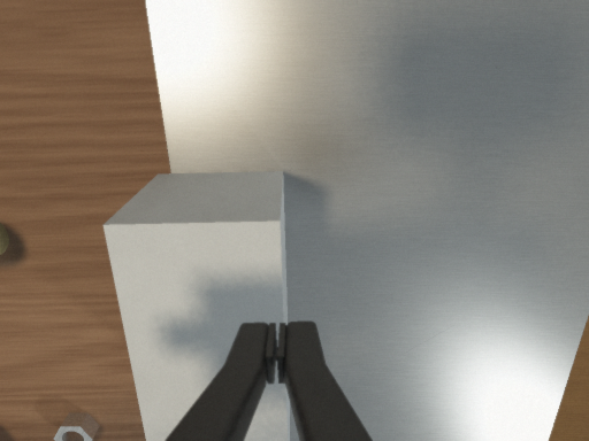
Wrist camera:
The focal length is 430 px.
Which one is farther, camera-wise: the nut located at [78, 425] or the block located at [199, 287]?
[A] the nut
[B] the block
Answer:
[A]
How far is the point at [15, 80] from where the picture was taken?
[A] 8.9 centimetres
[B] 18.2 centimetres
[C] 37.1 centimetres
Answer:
[B]
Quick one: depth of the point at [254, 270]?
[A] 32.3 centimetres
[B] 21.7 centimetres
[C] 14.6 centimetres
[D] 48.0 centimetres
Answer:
[C]
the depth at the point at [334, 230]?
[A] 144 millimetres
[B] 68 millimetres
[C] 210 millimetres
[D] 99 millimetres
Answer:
[C]
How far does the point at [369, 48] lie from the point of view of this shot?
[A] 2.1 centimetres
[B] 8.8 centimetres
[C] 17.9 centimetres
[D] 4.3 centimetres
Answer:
[C]
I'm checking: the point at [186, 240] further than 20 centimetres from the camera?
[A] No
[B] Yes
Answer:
[A]
